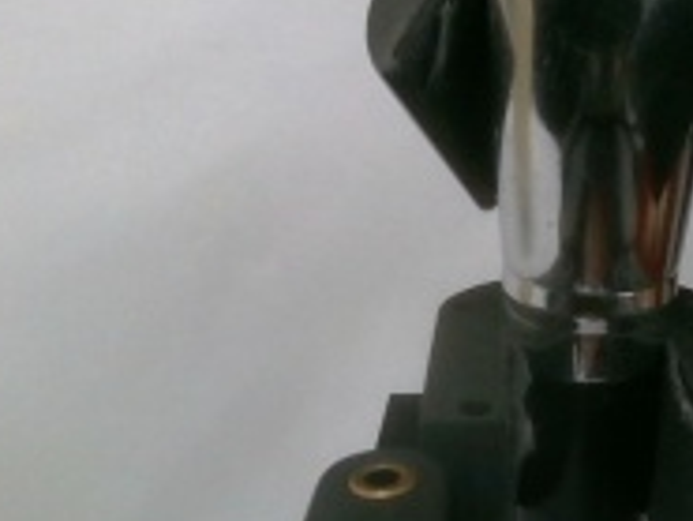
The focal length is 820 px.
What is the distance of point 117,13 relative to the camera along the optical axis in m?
0.402

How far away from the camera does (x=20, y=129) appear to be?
318mm

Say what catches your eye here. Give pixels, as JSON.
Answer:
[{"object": "chrome ferrule", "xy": [601, 133]}]

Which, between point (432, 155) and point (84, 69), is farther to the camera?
point (84, 69)

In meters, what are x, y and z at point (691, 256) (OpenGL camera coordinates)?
(0.123, 0.002, -0.276)

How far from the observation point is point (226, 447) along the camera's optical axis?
0.206 m

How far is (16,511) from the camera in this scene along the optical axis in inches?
7.58

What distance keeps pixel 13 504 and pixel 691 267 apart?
21.5 cm

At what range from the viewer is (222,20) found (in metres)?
0.403

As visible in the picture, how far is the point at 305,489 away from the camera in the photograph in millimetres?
197

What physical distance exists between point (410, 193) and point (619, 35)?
0.754 feet

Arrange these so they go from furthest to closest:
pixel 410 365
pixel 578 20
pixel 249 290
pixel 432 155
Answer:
pixel 432 155 > pixel 249 290 > pixel 410 365 > pixel 578 20

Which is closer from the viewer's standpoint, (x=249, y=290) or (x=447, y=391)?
(x=447, y=391)

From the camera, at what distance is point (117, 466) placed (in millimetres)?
202

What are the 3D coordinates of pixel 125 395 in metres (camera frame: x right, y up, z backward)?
(-0.055, -0.035, -0.220)

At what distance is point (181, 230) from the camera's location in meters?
0.275

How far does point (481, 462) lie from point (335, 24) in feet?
1.183

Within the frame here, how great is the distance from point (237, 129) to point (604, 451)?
10.28 inches
